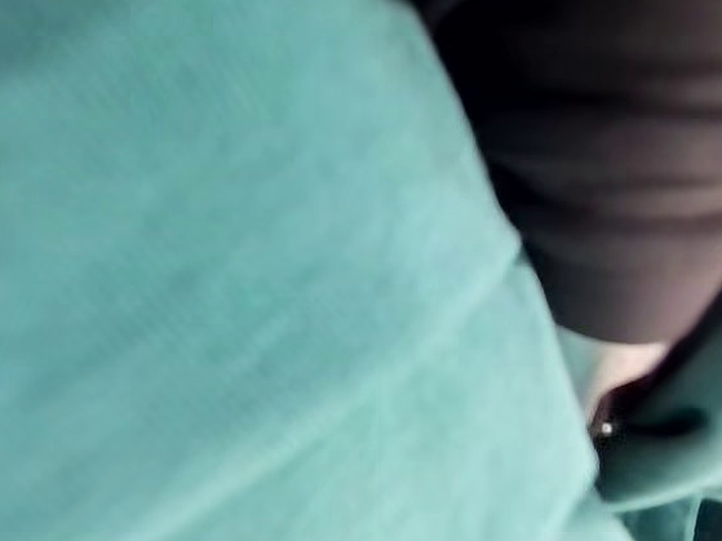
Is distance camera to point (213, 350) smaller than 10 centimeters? Yes
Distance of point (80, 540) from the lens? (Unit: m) ~0.051 meters
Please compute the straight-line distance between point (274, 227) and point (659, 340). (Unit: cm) ~8.9 centimeters
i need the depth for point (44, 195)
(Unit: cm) ~5.0 centimeters
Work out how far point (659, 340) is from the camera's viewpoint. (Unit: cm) ~8.4 centimeters
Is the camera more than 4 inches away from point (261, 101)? No
